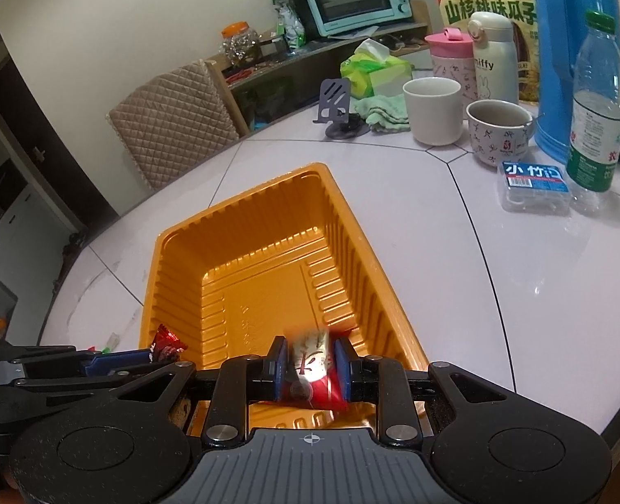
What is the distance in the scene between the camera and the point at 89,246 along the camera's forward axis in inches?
22.83

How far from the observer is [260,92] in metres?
1.28

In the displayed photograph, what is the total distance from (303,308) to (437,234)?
156 mm

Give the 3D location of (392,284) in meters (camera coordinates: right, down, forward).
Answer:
(0.077, 0.030, 0.277)

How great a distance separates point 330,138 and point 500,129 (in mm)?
295

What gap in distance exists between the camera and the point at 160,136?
1034 mm

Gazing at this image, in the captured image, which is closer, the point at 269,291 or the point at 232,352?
the point at 232,352

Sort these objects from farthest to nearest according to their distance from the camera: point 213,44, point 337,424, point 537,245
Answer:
point 213,44 → point 537,245 → point 337,424

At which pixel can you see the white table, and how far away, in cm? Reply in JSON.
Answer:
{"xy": [455, 274], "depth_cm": 26.2}

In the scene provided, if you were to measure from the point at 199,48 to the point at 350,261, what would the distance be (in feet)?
4.29

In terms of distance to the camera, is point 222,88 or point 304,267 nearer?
point 304,267

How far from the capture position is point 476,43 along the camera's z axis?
305mm

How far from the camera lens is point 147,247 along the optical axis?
468 mm

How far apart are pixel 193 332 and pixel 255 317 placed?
0.226 feet

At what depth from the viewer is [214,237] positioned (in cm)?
34.6

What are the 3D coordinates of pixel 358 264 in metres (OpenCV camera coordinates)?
(0.036, 0.010, 0.227)

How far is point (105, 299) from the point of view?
0.42 metres

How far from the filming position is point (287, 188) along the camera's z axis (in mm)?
331
